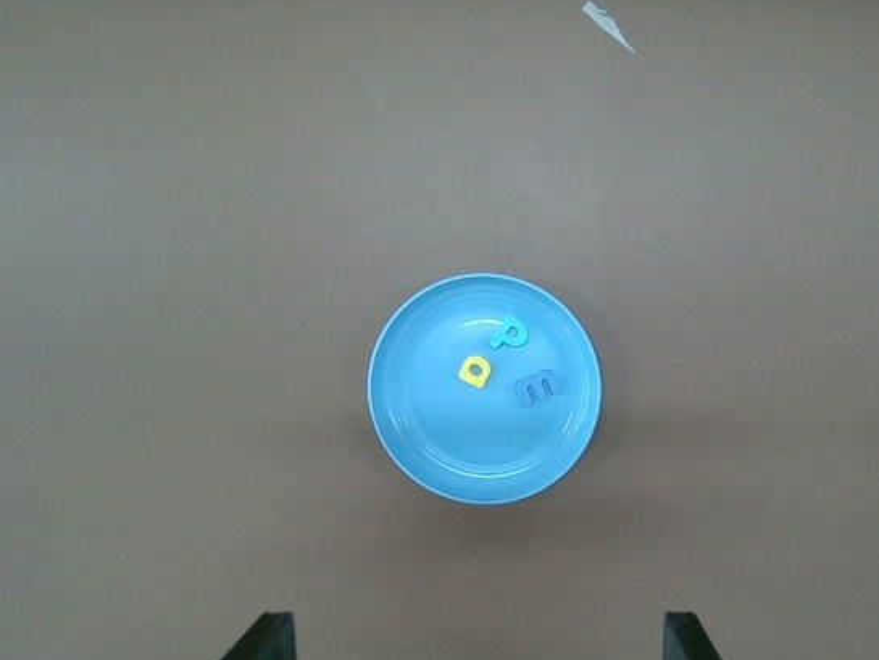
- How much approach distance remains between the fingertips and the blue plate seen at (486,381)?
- 15.3 in
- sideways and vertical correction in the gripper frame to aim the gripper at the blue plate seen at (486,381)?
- left 0.8 in / up 1.4 in
